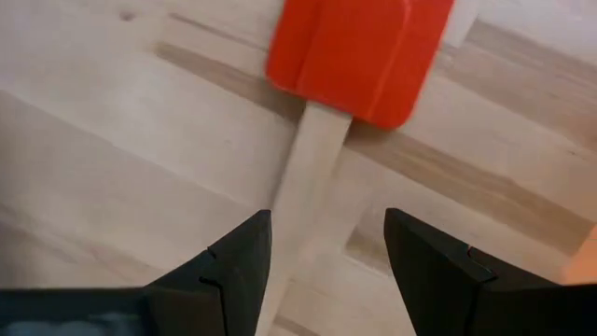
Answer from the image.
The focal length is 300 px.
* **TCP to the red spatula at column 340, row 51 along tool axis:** 0.03 m
